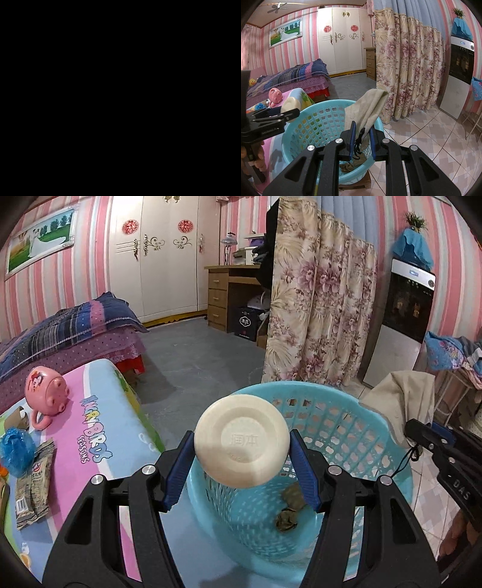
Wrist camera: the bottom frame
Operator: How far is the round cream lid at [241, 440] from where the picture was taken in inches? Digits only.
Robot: 4.1
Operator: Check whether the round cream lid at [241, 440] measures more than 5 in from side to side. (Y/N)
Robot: N
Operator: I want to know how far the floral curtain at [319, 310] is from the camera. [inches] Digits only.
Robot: 25.0
